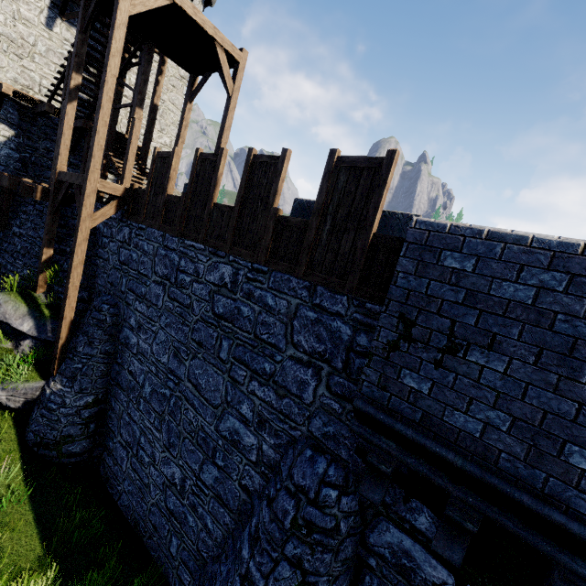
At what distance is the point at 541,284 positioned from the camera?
2906mm

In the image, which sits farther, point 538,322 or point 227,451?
point 227,451

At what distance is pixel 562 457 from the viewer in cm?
274

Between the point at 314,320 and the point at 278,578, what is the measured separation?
12.0ft

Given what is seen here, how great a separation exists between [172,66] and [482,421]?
23364mm

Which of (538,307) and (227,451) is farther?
(227,451)

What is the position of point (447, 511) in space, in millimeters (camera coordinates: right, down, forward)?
(1763, 2495, 3348)

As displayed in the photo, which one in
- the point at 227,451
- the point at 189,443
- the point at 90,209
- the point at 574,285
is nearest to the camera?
the point at 574,285

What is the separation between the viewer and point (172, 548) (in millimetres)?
6961

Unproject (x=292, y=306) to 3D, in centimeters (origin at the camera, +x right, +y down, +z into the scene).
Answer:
(-1, 24, 529)

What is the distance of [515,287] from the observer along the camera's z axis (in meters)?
3.03

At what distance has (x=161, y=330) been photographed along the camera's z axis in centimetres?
776

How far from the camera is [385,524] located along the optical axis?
13.6ft

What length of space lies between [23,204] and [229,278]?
11.8 m

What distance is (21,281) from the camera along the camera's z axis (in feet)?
36.0

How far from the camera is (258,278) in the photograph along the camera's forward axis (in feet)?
19.1

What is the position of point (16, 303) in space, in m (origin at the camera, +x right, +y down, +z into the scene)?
(-9.20, 0.35, 9.77)

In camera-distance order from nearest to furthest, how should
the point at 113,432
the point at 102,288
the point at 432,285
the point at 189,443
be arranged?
the point at 432,285 → the point at 189,443 → the point at 113,432 → the point at 102,288

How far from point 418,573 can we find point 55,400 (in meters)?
9.97

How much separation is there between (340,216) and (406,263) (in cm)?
153

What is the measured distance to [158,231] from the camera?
8.12 m

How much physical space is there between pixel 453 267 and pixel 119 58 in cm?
997

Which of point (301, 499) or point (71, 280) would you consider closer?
point (301, 499)
